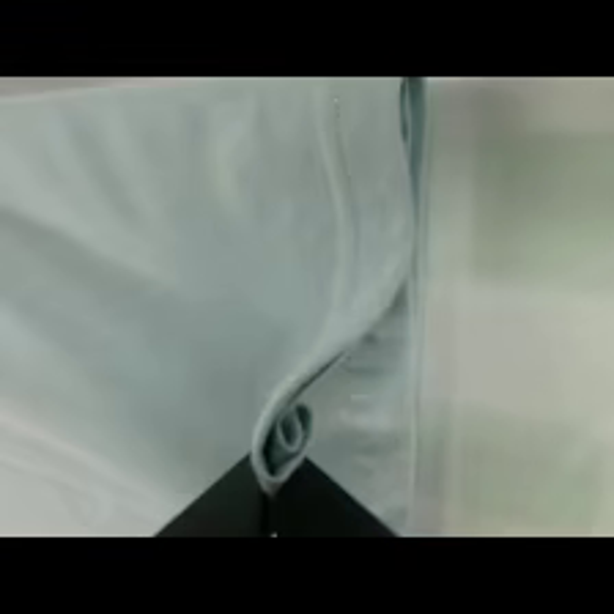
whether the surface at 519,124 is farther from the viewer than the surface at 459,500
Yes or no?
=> No
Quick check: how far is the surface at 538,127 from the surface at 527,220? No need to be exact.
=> Approx. 1 in
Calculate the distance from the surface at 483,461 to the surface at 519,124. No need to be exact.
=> Approx. 4 in
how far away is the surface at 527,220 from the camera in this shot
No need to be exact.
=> Approx. 7 in
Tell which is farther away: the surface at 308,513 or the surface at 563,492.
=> The surface at 563,492
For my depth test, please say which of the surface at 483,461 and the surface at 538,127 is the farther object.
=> The surface at 483,461
